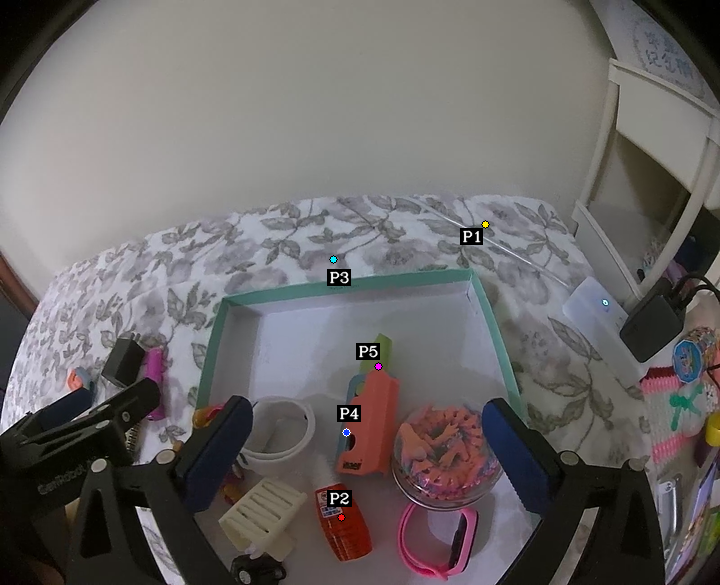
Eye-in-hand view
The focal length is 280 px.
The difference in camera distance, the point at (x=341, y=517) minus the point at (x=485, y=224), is -0.170 m.
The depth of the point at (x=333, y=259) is 0.284 m.
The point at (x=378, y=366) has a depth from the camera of 0.183 m.
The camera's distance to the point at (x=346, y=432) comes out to 0.165 m.
